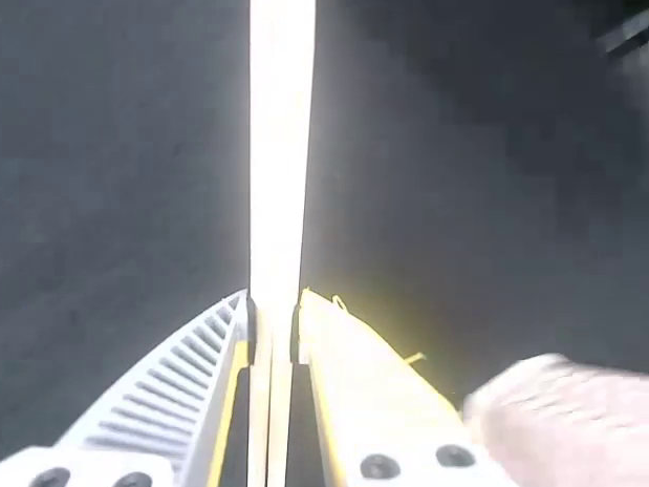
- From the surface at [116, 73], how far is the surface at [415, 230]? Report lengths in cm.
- 20.6 cm
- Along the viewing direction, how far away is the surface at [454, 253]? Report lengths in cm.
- 31.4 cm
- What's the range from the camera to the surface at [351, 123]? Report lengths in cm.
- 31.0 cm
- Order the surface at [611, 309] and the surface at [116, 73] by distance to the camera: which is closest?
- the surface at [116, 73]
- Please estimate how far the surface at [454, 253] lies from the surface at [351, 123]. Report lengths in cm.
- 10.8 cm
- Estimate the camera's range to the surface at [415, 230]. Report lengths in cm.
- 30.9 cm
